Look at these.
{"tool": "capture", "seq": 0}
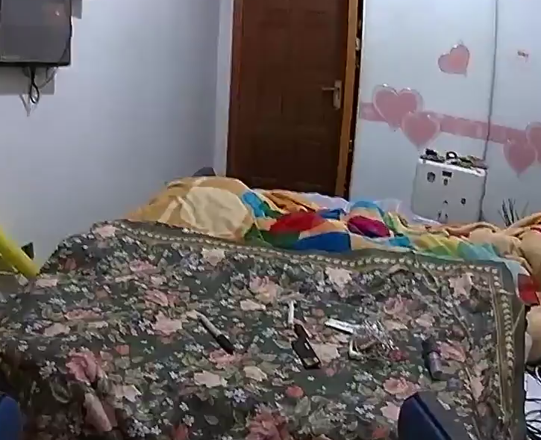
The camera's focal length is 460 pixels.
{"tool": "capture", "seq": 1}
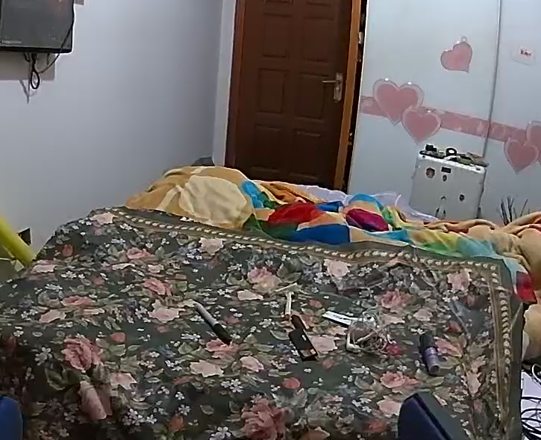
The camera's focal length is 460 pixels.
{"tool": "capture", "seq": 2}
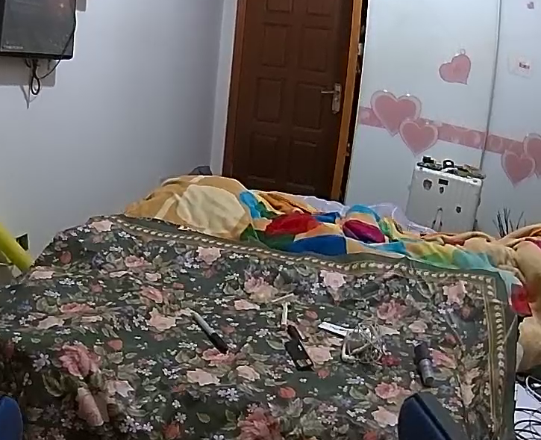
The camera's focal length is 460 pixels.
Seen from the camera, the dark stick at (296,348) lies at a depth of seventy centimetres.
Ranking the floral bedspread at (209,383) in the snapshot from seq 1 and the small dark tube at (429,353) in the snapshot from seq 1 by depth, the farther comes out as the small dark tube.
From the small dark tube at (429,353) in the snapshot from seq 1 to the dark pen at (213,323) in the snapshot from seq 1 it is thirty-five centimetres.
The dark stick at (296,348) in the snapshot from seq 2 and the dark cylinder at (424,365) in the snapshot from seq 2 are twenty-one centimetres apart.
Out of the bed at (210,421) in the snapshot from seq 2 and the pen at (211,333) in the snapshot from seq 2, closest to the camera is the bed.
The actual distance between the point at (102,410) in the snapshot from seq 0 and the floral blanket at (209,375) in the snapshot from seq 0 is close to sixteen centimetres.
